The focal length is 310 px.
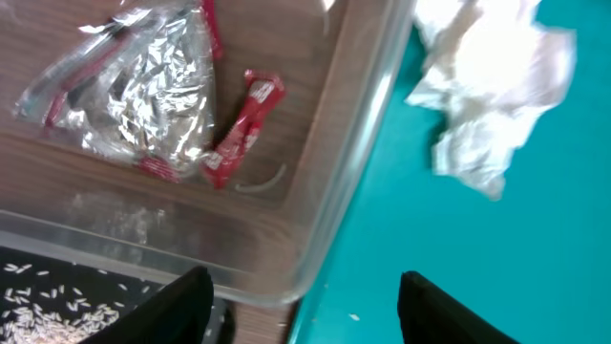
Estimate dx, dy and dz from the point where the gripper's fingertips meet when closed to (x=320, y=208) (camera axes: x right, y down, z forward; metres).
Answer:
(0.007, -0.018, 0.039)

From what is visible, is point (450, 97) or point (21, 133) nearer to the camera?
point (450, 97)

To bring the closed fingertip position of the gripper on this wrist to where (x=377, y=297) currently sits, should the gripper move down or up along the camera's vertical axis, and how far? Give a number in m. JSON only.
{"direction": "down", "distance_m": 0.064}

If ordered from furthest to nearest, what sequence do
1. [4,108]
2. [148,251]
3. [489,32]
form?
1. [4,108]
2. [489,32]
3. [148,251]

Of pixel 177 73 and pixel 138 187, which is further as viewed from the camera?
pixel 138 187

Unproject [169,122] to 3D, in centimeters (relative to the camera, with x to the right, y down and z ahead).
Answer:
(-8.1, -2.9, 18.1)

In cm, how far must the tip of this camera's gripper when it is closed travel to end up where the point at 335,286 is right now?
15.6

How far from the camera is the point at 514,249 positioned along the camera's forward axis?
0.242 meters

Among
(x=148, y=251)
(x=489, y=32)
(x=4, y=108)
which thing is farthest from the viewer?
(x=4, y=108)

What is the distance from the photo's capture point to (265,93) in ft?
0.676

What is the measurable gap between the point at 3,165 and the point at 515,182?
1.201 ft

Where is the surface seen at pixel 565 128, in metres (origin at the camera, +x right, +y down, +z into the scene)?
(0.190, -0.033, 0.226)

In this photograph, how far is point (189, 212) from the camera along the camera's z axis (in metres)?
0.225

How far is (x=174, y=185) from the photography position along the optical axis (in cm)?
22.0

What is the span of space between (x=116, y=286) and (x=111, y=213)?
0.182 ft

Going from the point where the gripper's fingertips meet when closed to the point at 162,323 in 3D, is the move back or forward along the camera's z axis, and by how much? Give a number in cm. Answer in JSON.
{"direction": "back", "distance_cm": 3.1}

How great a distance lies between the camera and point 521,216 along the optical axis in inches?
9.34

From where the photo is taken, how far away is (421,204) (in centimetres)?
23.1

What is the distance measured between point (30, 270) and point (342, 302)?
0.758ft

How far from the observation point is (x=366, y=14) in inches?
8.15

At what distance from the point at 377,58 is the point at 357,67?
0.102 m

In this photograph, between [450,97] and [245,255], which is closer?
[450,97]

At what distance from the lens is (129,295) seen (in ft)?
0.756

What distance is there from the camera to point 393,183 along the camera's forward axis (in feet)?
0.746

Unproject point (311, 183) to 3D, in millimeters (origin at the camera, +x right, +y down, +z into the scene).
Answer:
(3, 8, 227)

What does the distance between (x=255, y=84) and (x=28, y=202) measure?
0.181 metres

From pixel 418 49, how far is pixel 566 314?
0.823 feet
